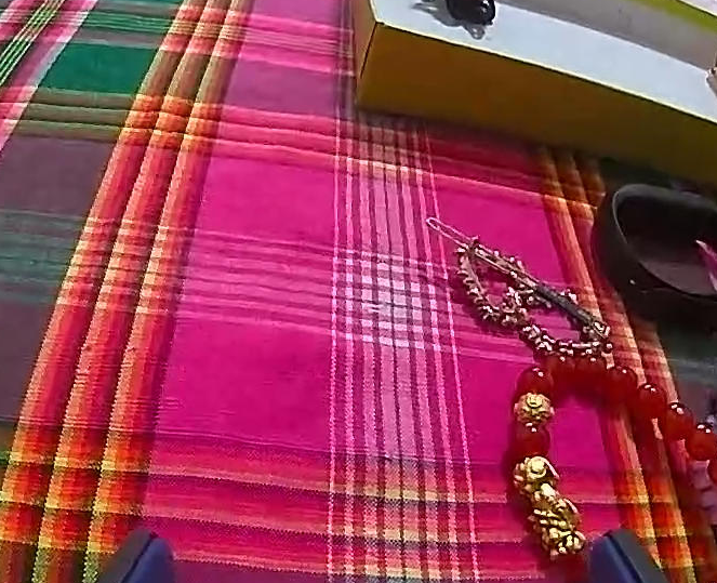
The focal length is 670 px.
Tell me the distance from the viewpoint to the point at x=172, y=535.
About 0.123 meters.
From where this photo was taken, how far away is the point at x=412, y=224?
It's roughly 0.200 meters from the lens.
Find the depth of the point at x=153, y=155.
The depth is 0.196 meters.
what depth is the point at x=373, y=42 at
0.215 meters or so.
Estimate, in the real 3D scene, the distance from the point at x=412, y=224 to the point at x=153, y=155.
That's roughly 0.083 meters.
